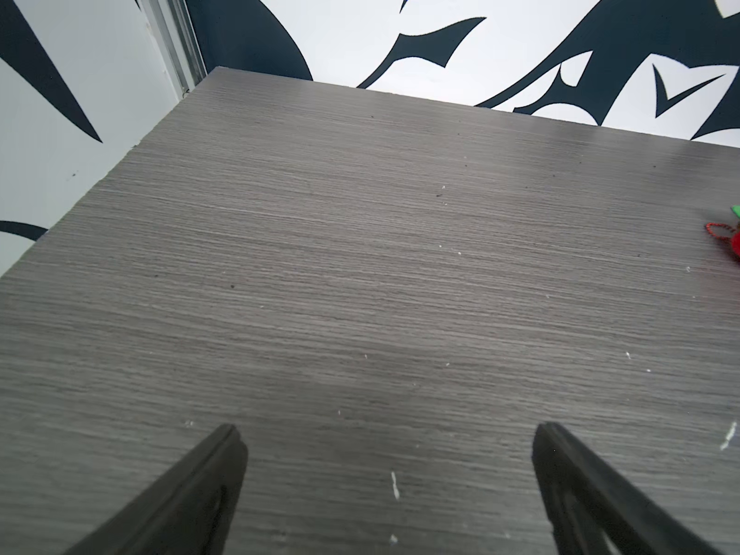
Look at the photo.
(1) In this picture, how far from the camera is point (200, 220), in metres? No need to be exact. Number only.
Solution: 0.23
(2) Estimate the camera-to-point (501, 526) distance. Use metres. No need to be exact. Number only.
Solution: 0.14
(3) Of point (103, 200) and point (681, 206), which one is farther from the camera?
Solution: point (681, 206)
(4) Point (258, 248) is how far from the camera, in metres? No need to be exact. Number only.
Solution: 0.22
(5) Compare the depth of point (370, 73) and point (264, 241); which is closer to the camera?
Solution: point (264, 241)
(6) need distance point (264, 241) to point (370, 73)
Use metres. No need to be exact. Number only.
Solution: 0.28
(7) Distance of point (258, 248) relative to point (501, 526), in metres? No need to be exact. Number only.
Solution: 0.20
